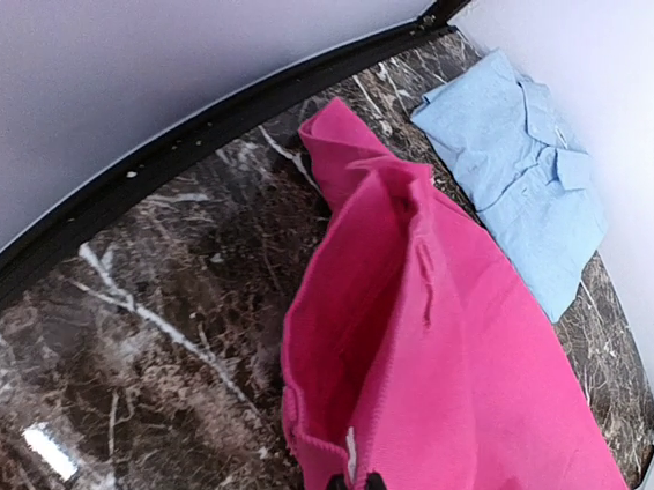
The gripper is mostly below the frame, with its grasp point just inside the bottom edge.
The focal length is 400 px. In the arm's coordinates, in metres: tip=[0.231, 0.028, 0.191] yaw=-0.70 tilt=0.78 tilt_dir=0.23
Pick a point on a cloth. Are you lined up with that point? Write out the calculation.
Cloth: at (491, 121)
Where the gripper would land if lowered straight down: (218, 403)
Gap right in the picture: about 0.241 m
Gap up in the picture: about 0.254 m
Picture right, in the arm's axes = (cos(yaw), sin(yaw)) = (cos(-0.70), sin(-0.70)) = (0.765, -0.644)
Picture up, in the arm's axes = (-sin(yaw), cos(yaw)) = (0.644, 0.765)
Move = gap right * picture right + gap up * picture up = 0.241 * (0.765, -0.644) + 0.254 * (0.644, 0.765) = (0.348, 0.039) m
New position = tip + move = (0.231, 0.028) + (0.348, 0.039) = (0.579, 0.067) m
Distance to move = sqrt(0.348^2 + 0.039^2) = 0.350 m
Lined up (within 0.02 m)? 0.350 >= 0.02, so no
